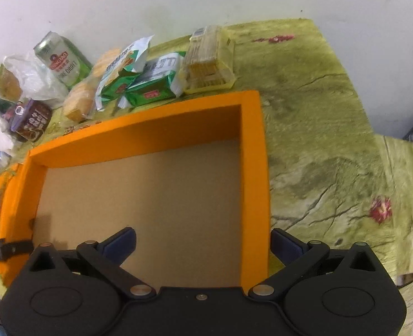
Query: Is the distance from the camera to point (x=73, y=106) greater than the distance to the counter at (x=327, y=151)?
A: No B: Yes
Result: B
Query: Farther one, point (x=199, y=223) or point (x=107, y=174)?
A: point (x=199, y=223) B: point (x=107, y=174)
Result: B
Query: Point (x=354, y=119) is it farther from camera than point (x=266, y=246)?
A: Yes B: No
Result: A
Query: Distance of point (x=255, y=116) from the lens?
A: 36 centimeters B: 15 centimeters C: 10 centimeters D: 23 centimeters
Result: B
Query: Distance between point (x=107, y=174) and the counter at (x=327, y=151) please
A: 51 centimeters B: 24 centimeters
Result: B
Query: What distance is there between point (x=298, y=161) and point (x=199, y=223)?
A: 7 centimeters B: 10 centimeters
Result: B
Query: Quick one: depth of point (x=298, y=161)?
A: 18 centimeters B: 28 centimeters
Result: A
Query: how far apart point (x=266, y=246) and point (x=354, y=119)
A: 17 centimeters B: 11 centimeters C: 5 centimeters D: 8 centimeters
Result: A
